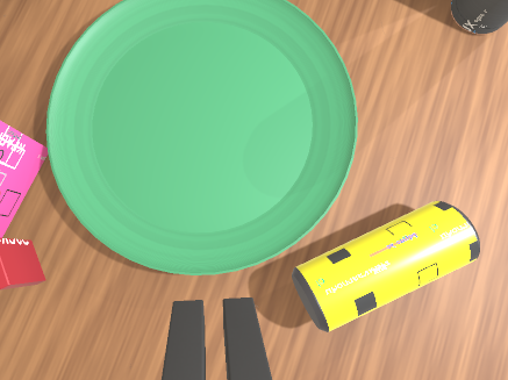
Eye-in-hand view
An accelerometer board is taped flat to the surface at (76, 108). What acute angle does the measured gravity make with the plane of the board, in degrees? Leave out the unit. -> 70
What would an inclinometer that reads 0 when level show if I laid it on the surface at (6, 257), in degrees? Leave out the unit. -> 89
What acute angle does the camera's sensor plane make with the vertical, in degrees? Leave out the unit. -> 79
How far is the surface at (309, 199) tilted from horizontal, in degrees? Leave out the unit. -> 22
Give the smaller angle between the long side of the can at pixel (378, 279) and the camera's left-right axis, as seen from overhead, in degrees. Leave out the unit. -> 26
